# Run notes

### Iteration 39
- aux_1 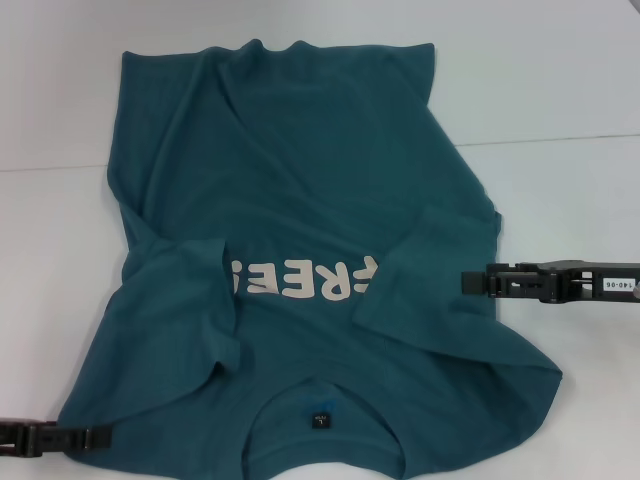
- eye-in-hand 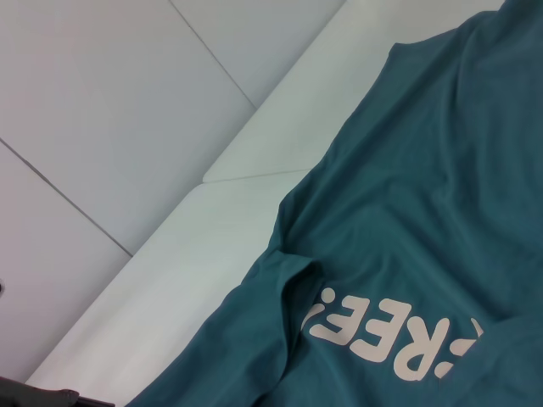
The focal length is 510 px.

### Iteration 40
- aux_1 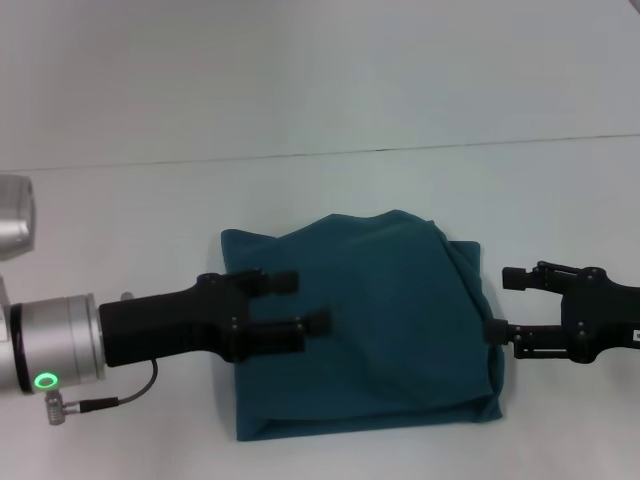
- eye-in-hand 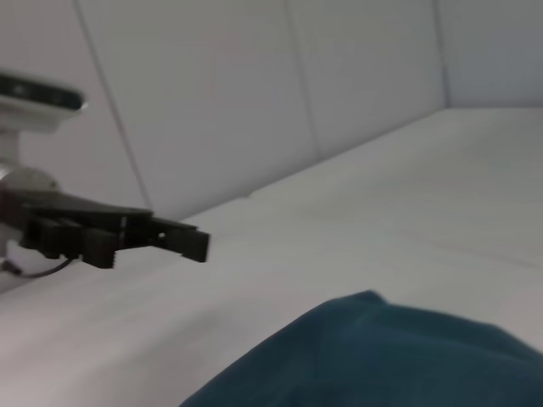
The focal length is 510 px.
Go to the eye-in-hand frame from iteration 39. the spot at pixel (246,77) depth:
104.2 cm
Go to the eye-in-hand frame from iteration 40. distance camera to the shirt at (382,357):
41.4 cm
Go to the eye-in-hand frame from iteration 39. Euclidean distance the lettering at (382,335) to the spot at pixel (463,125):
24.5 cm
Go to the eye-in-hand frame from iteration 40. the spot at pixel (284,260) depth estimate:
65.7 cm
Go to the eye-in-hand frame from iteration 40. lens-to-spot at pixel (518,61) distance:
107.4 cm
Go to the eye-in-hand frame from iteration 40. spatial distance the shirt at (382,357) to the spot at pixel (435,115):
93.2 cm
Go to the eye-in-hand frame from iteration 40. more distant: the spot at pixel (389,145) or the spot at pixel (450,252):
the spot at pixel (389,145)
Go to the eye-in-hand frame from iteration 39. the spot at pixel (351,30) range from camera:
101.0 cm
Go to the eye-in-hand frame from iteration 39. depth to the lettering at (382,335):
39.0 cm
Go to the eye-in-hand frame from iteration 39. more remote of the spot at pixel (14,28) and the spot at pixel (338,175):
the spot at pixel (14,28)
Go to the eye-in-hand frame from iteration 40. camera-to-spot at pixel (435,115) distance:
123.2 cm
